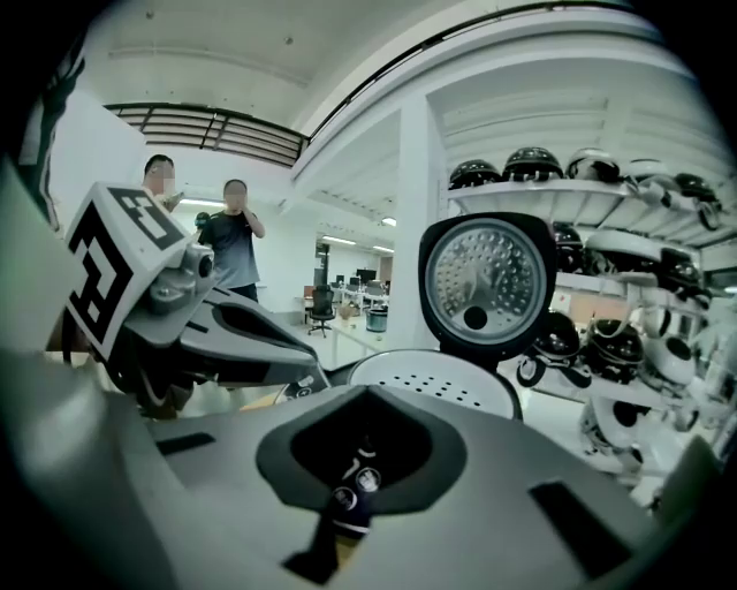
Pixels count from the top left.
Is point 404,272 nearer the camera than point 346,320, or is it the reverse? Answer in a sentence. Between point 404,272 and point 346,320, the one closer to the camera is point 404,272.
quick check: point 349,209 or point 434,272 closer to cam? Answer in a sentence. In this photo, of point 349,209 and point 434,272, the one closer to the camera is point 434,272.
Let me know the depth of point 356,168. Measure in meters. Tell me briefly. Along the camera's viewing axis, point 356,168 is 2.09 metres out.
How far are point 327,355 and point 404,272 from each other? Measure in meters. Tell me briefly. Between point 327,355 and point 404,272, the distance is 2.29 metres.
